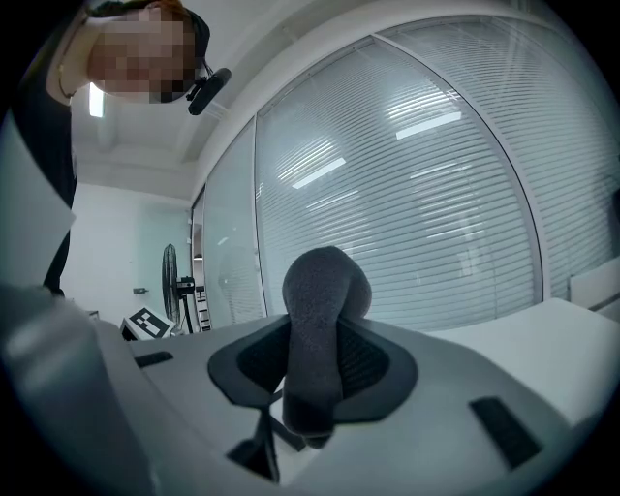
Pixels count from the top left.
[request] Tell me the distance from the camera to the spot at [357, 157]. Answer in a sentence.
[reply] From where the picture was taken, the spot at [357, 157] is about 46.2 cm away.
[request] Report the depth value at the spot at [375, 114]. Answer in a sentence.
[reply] The estimated depth of the spot at [375, 114] from the camera is 41.6 cm.
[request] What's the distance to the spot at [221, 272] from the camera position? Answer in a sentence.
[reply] In camera coordinates, the spot at [221, 272] has a depth of 100.0 cm.
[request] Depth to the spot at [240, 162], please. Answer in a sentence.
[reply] The depth of the spot at [240, 162] is 93.6 cm.
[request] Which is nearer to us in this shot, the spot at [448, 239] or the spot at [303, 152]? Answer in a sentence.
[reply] In the depth comparison of the spot at [448, 239] and the spot at [303, 152], the closer one is the spot at [448, 239].
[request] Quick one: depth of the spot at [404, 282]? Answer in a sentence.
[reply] The camera sees the spot at [404, 282] at a depth of 37.4 cm.
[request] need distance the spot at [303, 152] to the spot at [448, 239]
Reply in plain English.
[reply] Straight-line distance, the spot at [303, 152] to the spot at [448, 239]: 65.3 cm.
